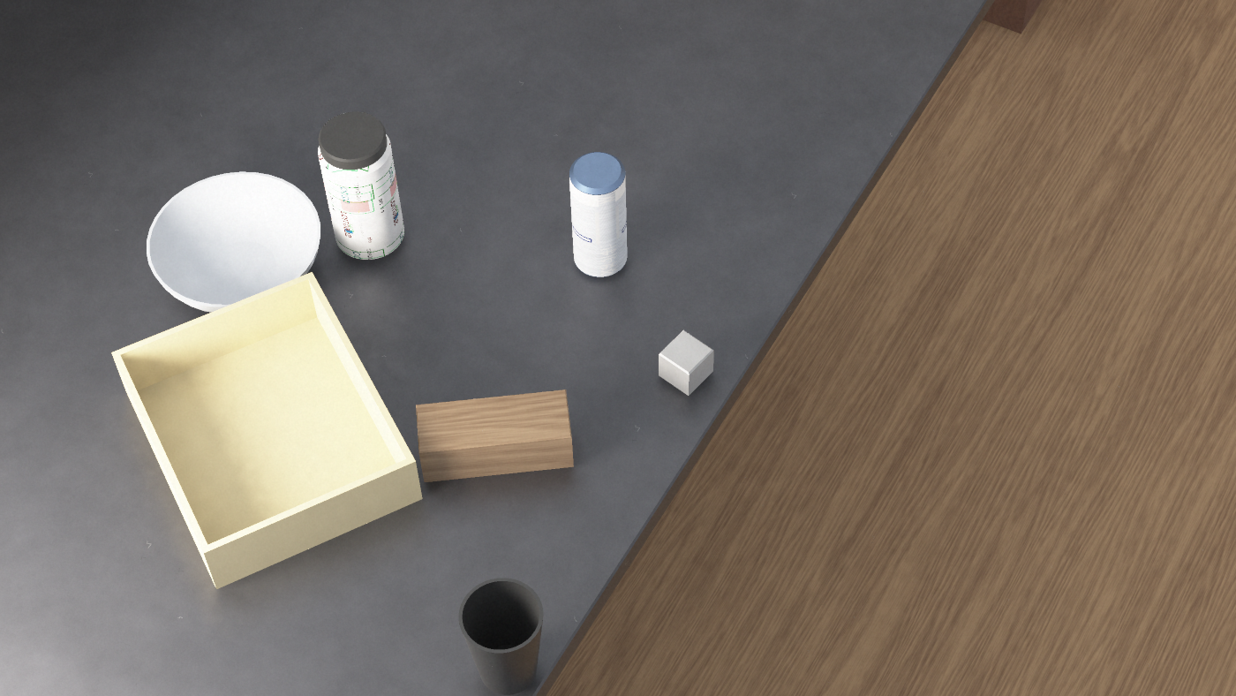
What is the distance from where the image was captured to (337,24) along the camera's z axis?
2210mm

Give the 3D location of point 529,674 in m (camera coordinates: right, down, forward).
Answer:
(-0.075, 0.277, 1.715)

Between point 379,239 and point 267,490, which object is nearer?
point 267,490

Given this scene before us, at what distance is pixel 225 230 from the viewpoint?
6.664 ft

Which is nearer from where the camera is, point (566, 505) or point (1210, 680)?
point (566, 505)

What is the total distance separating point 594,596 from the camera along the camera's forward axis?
1.79m

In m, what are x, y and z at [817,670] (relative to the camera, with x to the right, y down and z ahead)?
(0.239, 0.385, 2.412)

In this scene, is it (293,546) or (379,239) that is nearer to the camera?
(293,546)

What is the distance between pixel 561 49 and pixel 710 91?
172mm

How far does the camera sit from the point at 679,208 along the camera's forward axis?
2.05 meters

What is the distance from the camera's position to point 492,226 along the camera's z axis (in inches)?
80.25

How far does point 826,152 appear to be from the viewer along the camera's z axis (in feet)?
6.85

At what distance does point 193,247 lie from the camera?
2.02 metres

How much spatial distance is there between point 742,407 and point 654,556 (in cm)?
25.0

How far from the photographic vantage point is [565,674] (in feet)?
7.92

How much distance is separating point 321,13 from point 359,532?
0.67 metres

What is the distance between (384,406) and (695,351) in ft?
0.97

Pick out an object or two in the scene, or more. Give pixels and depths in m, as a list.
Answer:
- cup (501, 627): 1.737 m
